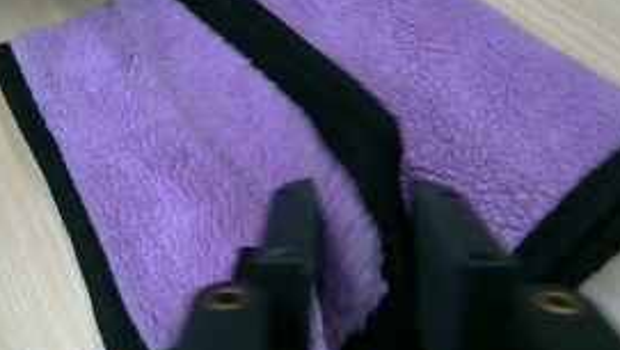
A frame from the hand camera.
Looking from the camera, how much further away is the towel at 470,56 than the spot at 353,218?
Approximately 54 millimeters

the spot at 310,156 or the spot at 10,316 nearer to camera
The spot at 310,156

So how far away from us is the spot at 545,74 in this picture?
Approximately 140 millimeters

Pick the farther one: the spot at 438,142 or the spot at 433,280.
The spot at 438,142

Estimate the camera's range to the spot at 355,17.
Approximately 173 millimeters

Roughly how far is the towel at 470,56 from the spot at 438,142 in the actual scene?
Approximately 42 millimeters

